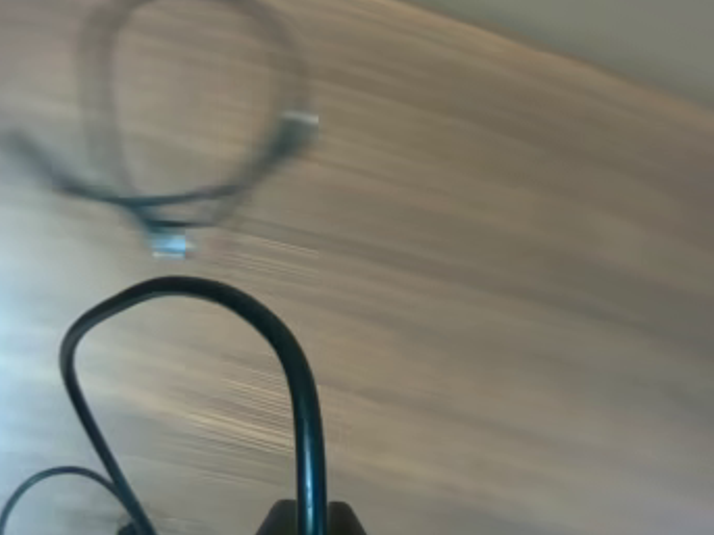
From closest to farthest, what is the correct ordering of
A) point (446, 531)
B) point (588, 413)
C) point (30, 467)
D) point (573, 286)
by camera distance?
point (30, 467)
point (446, 531)
point (588, 413)
point (573, 286)

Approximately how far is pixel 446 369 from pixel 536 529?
120 millimetres

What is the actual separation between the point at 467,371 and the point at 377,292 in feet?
0.27

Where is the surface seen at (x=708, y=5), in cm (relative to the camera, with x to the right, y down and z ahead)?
(26.5, -19.8, 53.1)

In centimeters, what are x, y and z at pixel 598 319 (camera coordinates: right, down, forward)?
(18.0, 3.9, 51.5)

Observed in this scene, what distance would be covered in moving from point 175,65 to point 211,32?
4.2 cm

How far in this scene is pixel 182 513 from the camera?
396 millimetres

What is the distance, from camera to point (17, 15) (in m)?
0.48

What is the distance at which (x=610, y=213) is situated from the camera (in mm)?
552

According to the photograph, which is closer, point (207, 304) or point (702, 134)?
point (207, 304)

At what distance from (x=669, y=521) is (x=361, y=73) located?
1.307ft

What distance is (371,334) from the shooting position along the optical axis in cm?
46.6

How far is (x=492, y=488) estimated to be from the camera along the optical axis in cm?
44.9

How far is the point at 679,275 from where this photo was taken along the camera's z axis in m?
0.55

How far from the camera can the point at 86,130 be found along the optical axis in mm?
466

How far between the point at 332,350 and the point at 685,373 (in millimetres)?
272

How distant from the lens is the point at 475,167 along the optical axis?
53.5cm

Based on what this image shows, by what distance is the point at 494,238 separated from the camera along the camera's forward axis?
0.52 m

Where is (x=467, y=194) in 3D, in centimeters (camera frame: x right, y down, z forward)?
(8.3, -5.5, 52.4)

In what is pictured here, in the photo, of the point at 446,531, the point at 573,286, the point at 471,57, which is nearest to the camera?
the point at 446,531

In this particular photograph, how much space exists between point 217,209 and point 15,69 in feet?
0.57

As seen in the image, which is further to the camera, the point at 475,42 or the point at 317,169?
the point at 475,42

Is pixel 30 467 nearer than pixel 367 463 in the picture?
Yes
